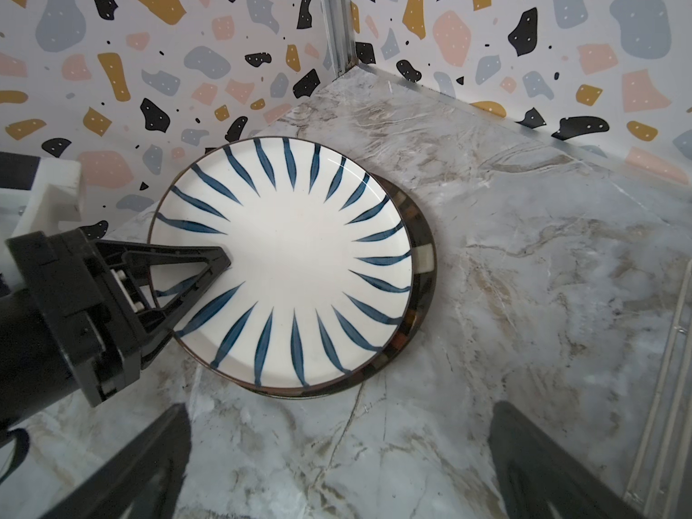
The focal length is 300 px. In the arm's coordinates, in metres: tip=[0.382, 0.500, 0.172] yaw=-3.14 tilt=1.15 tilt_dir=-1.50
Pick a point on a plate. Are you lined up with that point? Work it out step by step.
Plate: pixel (295, 319)
Spot straight below the gripper: (374, 468)
Offset right in the image ≈ -0.054 m
Offset up in the image ≈ 0.086 m
Image right, in the arm's axes = (cos(yaw), sin(yaw)) = (cos(-3.14), sin(-3.14)) = (-1.000, -0.002)
Image up, in the arm's axes = (-sin(yaw), cos(yaw)) = (0.002, -1.000)
Move = offset right · image right + offset up · image up = -0.054 · (-1.000, -0.002) + 0.086 · (0.002, -1.000) = (0.054, -0.086) m
Target = tip + move = (0.382, 0.500) + (0.054, -0.086) = (0.436, 0.414) m
Distance to move = √(0.054² + (-0.086)²) = 0.102 m
Lined up (within 0.02 m)? 0.102 ≥ 0.02, so no
